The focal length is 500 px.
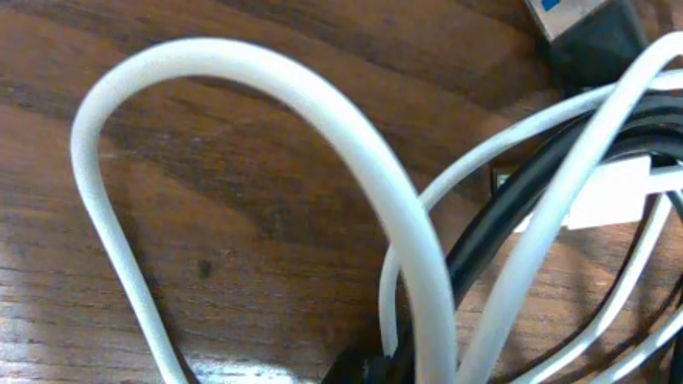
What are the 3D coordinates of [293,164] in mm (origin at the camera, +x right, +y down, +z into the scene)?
(-7, -4, 80)

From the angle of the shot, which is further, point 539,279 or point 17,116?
point 539,279

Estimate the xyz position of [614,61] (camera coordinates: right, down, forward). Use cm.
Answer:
(4.4, -2.1, 7.6)

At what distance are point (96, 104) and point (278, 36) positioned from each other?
0.085ft

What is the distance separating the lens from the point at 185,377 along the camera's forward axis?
90mm

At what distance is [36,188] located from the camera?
7.4 centimetres

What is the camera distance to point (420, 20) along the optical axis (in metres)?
0.08

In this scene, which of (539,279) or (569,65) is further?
(539,279)

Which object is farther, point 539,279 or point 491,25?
point 539,279

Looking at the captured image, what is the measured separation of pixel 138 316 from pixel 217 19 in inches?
1.89

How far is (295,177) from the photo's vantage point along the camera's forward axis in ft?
0.26

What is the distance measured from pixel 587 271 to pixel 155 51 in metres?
0.09

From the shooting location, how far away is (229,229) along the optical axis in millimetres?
82

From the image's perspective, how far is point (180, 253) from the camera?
0.08m

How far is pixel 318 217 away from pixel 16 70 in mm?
45

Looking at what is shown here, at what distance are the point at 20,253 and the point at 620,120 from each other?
0.09 m

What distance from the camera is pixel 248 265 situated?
3.32 inches

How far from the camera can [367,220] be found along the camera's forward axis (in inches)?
3.39

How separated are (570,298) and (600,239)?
14 millimetres

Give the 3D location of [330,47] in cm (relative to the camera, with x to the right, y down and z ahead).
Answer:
(-0.1, -2.1, 7.4)

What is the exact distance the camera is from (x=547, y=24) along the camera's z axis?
7.6cm
